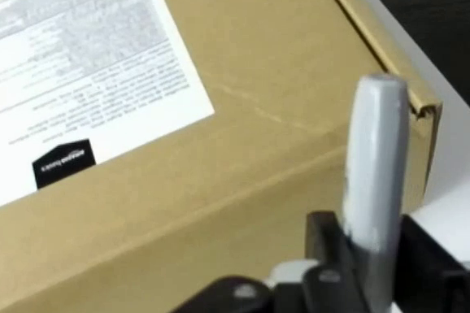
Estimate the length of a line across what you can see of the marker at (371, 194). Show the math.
Real size ~ 1.4 cm
Edges: (344, 192), (402, 197)
Apparent size = sqrt((402 - 344)**2 + (197 - 192)**2) = 58 px
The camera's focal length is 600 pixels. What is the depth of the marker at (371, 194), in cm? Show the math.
Depth = focal length * real size / apparent size = 600 * 1.4 / 58 = 14.5 cm
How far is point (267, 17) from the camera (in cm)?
27.8
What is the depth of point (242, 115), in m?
0.255
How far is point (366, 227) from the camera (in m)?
0.149
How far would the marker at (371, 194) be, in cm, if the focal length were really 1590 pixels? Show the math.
Depth = focal length * real size / apparent size = 1590 * 1.4 / 58 = 38.4 cm
